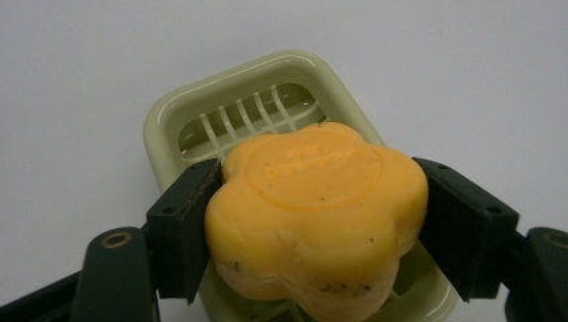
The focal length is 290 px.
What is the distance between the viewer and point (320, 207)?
0.07 metres

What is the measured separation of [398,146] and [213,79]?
0.323 ft

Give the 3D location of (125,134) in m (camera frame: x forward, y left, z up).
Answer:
(0.147, 0.081, 0.013)

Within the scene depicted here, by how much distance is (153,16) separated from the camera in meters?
0.18

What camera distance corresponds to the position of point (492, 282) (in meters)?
0.07

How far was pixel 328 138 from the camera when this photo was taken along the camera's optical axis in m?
0.08

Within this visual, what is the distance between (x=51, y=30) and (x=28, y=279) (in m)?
0.14

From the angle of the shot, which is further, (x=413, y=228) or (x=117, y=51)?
(x=117, y=51)

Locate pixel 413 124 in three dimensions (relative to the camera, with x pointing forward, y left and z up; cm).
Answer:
(15.8, -7.0, 2.0)

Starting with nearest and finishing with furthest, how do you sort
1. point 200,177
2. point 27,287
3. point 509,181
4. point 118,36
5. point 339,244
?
point 339,244, point 200,177, point 27,287, point 509,181, point 118,36

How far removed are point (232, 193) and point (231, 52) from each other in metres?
0.12

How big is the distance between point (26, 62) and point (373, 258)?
20.5cm

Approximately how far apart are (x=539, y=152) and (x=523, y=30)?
0.09m

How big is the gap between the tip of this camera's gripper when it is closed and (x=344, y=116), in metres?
0.03

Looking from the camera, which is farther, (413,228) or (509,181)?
(509,181)

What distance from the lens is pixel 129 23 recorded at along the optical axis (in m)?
0.17

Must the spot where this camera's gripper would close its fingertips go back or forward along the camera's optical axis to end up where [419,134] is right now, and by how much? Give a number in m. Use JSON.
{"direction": "forward", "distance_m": 0.042}

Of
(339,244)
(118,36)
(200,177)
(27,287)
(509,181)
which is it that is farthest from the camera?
(118,36)

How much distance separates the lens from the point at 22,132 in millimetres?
145

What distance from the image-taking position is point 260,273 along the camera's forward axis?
66 millimetres

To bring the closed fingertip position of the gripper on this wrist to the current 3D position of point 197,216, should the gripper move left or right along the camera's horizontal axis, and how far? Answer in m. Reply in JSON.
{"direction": "left", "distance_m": 0.031}

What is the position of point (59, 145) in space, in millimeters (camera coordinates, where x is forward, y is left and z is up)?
(143, 112, 8)

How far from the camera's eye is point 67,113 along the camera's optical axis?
15.0 centimetres

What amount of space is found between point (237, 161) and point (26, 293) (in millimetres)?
114

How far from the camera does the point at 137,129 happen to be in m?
0.15

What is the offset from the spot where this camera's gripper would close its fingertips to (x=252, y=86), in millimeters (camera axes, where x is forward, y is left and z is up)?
(18, 24, 41)

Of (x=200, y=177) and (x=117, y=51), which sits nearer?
(x=200, y=177)
